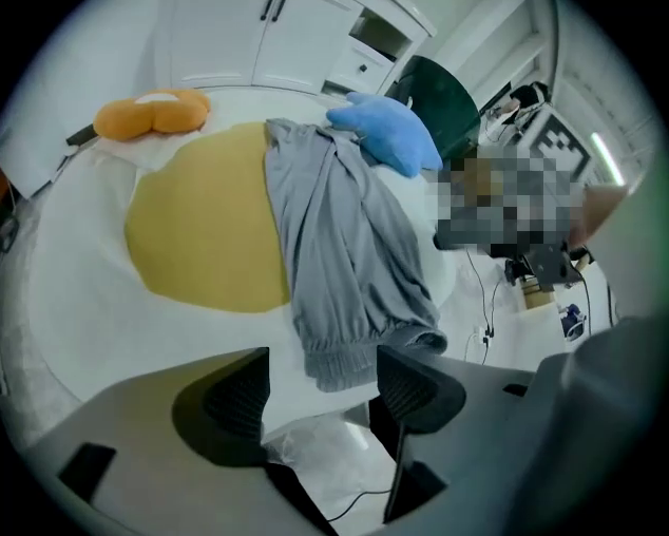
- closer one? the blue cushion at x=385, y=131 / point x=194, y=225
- Looks like point x=194, y=225.
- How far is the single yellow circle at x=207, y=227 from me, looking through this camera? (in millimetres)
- It's 137 millimetres away.
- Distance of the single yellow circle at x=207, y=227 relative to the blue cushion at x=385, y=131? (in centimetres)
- Just about 39.4 centimetres.
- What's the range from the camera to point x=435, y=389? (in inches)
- I'd say 1.6 inches.
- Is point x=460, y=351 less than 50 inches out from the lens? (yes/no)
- yes
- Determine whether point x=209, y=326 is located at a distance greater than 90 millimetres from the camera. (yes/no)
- yes
